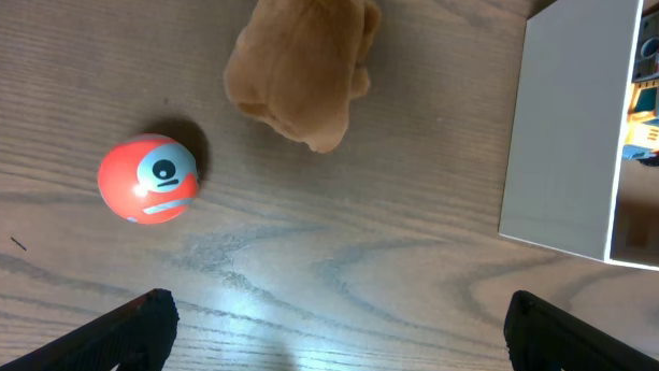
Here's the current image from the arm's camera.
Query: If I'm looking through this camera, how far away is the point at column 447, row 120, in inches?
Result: 11.3 in
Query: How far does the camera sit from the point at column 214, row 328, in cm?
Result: 27.1 cm
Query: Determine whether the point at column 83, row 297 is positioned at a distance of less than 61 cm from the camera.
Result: Yes
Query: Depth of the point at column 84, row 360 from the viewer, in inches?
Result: 2.7 in
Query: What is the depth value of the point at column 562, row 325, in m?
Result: 0.070 m
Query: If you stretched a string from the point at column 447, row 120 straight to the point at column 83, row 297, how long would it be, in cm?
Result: 31.3 cm
